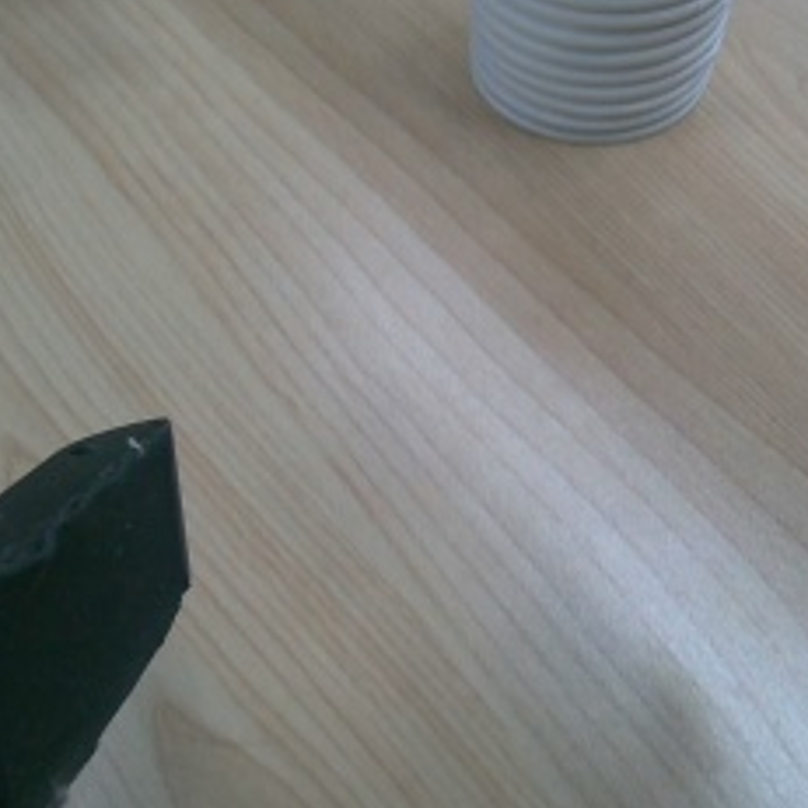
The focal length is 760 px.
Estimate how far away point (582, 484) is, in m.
0.167
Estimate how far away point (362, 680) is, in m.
0.149
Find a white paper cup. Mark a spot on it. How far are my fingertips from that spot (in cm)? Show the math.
Where the fingertips would meet: at (534, 445), depth: about 11.2 cm
White paper cup: at (592, 50), depth: about 18.7 cm
Forward = object depth - fingertip depth = 18.7 - 11.2 = 7.5 cm
Right of the fingertips: about 2.0 cm
Down from the fingertips: about -9.3 cm
Straight-line distance = sqrt(forward^2 + right^2 + down^2) = sqrt(7.5^2 + 2.0^2 + (-9.3)^2) = 12.1 cm
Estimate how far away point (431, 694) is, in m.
0.147
